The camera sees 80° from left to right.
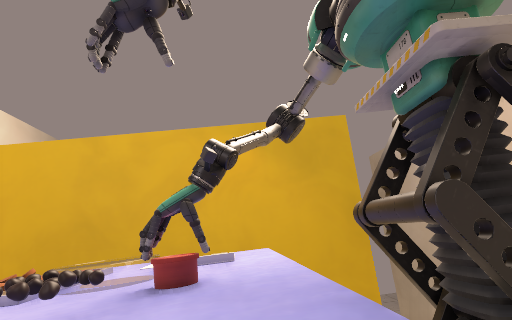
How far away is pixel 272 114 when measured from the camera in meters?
0.910

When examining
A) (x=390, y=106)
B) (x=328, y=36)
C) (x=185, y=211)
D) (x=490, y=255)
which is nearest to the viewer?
(x=490, y=255)

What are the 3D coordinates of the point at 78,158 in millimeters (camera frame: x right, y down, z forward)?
(-1078, -9, 1856)

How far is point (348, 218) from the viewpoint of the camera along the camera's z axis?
1875 mm

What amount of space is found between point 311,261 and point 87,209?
1.351m

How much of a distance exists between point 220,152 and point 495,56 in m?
0.481

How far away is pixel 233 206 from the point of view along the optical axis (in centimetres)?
184.8

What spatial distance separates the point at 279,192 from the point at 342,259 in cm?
54.2

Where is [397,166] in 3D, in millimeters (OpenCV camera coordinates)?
(269, 12, 580)

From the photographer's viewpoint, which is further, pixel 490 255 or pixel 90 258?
pixel 90 258

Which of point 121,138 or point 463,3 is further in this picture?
point 121,138

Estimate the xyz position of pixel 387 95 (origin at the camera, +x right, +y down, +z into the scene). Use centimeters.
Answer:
(25.2, -12.4, 58.6)

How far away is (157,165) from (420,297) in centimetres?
203.6

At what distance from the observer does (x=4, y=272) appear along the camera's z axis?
1688 millimetres

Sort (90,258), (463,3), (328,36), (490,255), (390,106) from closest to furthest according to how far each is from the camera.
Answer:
1. (490,255)
2. (463,3)
3. (390,106)
4. (328,36)
5. (90,258)

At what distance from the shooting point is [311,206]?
187.8 centimetres

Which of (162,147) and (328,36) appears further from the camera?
(162,147)

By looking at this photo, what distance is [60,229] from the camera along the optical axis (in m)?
1.757

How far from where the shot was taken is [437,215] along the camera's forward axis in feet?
1.170

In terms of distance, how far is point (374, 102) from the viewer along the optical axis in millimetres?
613

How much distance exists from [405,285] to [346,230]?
0.956 m

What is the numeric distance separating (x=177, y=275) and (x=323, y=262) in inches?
55.34

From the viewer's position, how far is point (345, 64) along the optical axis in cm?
77.1
